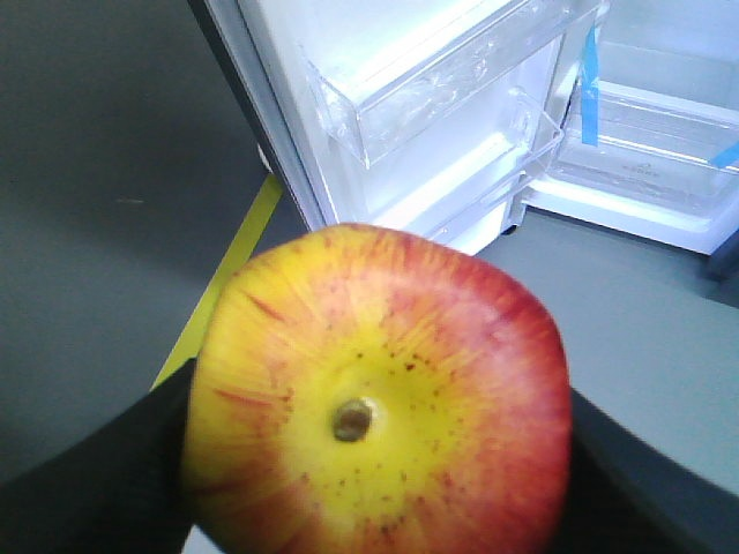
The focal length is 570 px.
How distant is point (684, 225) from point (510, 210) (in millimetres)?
319

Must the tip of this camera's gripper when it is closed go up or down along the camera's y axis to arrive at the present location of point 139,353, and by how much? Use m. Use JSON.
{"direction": "down", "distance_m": 0.168}

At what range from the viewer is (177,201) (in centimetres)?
132.8

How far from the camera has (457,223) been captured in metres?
0.81

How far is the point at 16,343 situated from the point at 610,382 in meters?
1.10

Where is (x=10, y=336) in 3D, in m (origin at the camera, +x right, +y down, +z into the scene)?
(-0.661, 0.146, 1.046)

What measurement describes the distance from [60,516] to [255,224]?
4.164 ft

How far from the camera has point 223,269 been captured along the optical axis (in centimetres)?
127.7

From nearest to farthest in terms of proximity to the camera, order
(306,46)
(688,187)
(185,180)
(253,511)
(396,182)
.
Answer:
(253,511)
(306,46)
(396,182)
(688,187)
(185,180)

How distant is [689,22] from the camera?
113.3cm

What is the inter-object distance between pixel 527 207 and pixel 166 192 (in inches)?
32.28

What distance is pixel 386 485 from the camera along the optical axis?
83 millimetres

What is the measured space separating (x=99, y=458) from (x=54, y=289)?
1.19 meters

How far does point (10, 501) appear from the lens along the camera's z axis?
6.7 centimetres

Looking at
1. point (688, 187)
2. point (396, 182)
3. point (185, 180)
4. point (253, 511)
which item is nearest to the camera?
point (253, 511)

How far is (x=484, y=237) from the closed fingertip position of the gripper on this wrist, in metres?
1.05

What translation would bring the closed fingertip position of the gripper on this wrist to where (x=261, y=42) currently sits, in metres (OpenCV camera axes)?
(-0.077, -0.180, 0.279)

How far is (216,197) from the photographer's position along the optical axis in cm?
135.3

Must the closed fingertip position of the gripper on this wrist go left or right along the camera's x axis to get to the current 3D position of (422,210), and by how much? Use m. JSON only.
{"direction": "right", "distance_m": 0.067}

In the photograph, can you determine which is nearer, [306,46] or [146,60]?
[306,46]

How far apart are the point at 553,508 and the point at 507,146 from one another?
0.76 meters

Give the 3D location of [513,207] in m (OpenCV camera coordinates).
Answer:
(0.277, -0.098, 1.122)

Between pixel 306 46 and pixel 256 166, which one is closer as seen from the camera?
pixel 306 46

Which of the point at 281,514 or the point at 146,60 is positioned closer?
the point at 281,514

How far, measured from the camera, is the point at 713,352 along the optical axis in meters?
1.07

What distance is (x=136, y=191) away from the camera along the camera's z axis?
128.6cm

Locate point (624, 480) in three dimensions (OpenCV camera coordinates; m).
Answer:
(0.033, 0.029, 0.075)
